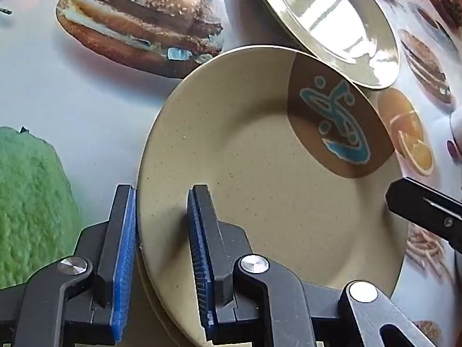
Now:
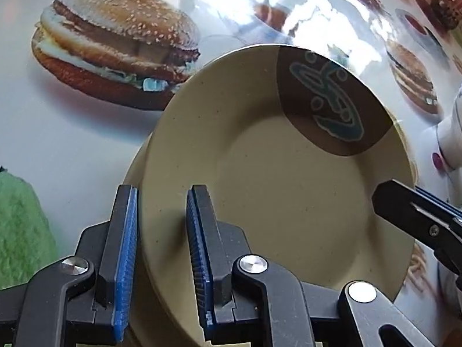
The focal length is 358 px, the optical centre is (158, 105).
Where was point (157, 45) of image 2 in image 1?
[180, 17]
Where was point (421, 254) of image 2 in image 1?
[438, 241]
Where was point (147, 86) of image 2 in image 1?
[172, 55]
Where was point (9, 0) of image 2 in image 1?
out of view
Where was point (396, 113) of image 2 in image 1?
[411, 99]
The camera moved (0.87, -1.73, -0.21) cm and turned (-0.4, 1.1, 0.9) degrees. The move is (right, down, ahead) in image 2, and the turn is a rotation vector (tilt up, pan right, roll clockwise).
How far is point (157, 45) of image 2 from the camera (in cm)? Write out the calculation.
Same point in image 1: (180, 17)
Lens distortion: small
With the camera's turn undone = (180, 17) rotated by (0.4, -1.1, -0.9) degrees = (172, 14)
Parallax in y = 14 - 45 = -31 px
Pixels from centre = 14 - 105 = -91 px
Depth = (focal length × move down - pixels from centre × move ahead) / parallax = (358 × (-1.73) - (-91) × (-0.21)) / (-31) = (-619.34 - 19.11) / (-31) = -638.45 / (-31) = 20.6 cm
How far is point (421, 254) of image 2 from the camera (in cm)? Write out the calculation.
Same point in image 1: (438, 241)
Lens distortion: too large to triangulate
Depth by eye ≈ 20.0 cm
